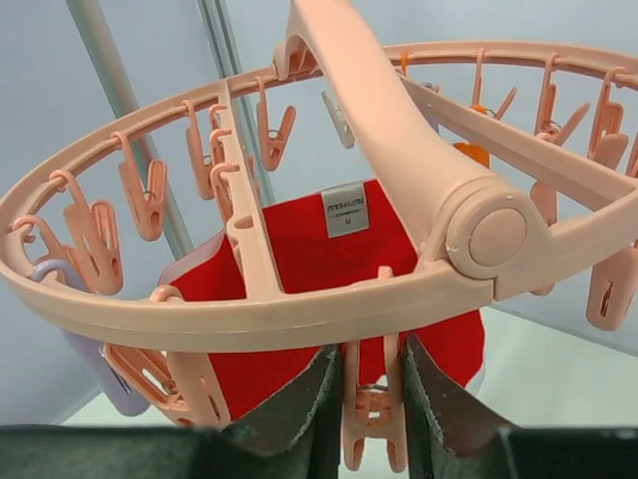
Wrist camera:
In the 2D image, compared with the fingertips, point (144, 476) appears lower.
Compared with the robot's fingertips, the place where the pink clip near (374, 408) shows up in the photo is lower.
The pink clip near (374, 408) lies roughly 21 mm from the fingertips.
